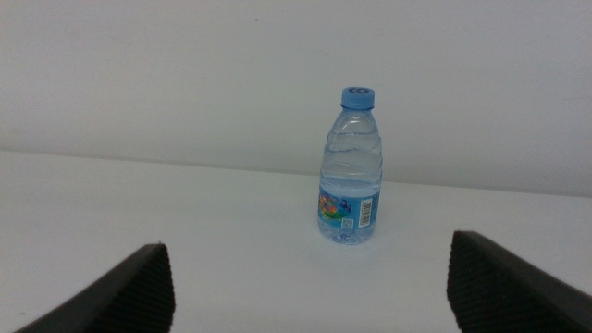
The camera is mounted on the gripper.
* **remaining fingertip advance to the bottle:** 0.32 meters
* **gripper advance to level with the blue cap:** 0.33 meters
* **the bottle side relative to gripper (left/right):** right
